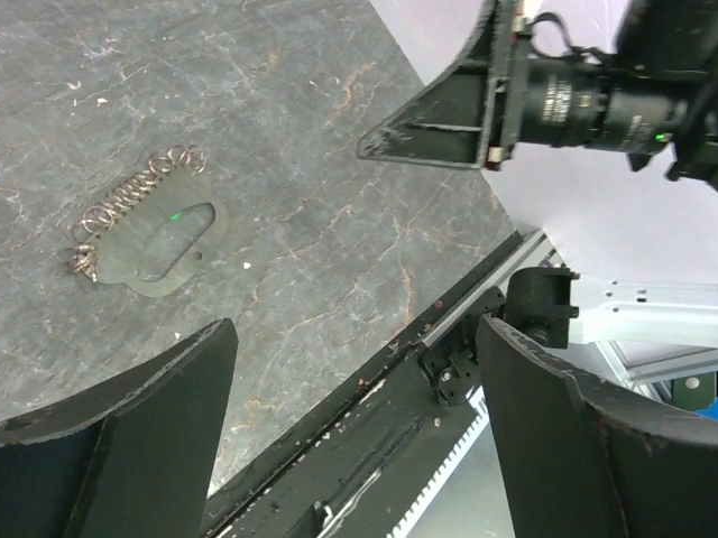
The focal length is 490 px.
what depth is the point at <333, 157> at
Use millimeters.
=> 601 millimeters
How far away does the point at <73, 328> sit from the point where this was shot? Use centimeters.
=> 37 centimeters
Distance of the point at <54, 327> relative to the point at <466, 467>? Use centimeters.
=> 43 centimeters
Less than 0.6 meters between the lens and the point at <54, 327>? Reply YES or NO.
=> YES
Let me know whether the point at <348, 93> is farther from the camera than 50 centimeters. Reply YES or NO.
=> YES
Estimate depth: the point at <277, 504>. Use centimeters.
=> 41 centimeters
